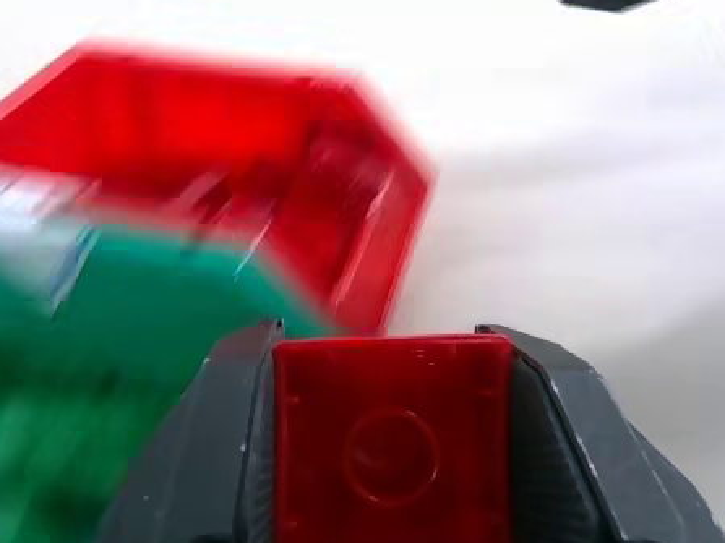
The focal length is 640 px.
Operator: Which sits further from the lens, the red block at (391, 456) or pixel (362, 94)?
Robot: pixel (362, 94)
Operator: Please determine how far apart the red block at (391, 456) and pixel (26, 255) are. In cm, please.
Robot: 17.6
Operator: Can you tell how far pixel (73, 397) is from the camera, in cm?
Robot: 21.4
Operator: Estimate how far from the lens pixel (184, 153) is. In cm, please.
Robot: 31.2
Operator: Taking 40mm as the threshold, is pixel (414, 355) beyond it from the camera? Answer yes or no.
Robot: yes
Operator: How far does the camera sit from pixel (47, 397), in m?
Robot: 0.214
